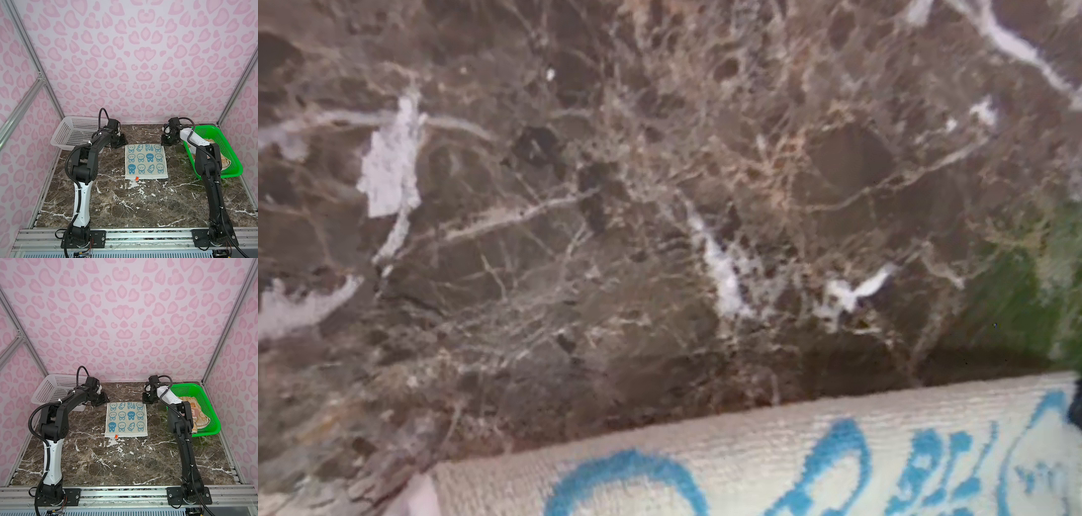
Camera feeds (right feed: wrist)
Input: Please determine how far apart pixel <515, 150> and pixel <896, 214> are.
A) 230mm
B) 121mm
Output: B
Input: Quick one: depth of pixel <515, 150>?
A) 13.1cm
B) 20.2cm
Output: A
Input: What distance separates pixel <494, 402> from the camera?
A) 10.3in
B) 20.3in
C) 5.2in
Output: C
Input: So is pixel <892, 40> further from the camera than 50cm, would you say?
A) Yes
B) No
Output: B
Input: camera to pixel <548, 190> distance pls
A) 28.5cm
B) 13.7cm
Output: B
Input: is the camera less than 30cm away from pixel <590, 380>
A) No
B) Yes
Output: B
